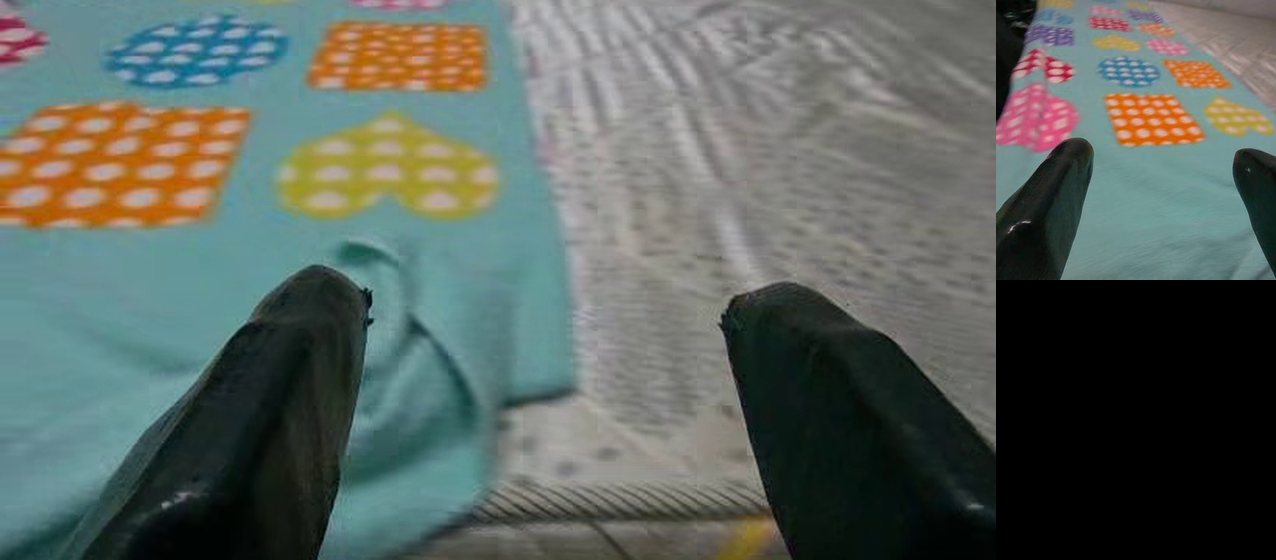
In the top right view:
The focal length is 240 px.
Estimate the distance from the camera to the cloth at (x=1153, y=193). about 10.4 in
How far does the camera sit from the spot at (x=1073, y=148)? about 3.5 in
Tell me: the spot at (x=1147, y=28) or the spot at (x=1197, y=216), which is nearer the camera? the spot at (x=1197, y=216)
How far does the camera sit from the spot at (x=1251, y=156)? about 3.5 in
I'd like to know the distance between the spot at (x=1251, y=156) and the cloth at (x=1153, y=193). about 7.4 in
I want the one farther from the camera, the spot at (x=1064, y=131) or the spot at (x=1095, y=263). the spot at (x=1064, y=131)
How far apart, point to point, are the spot at (x=1073, y=148) and the spot at (x=1095, y=263)? about 5.9 in
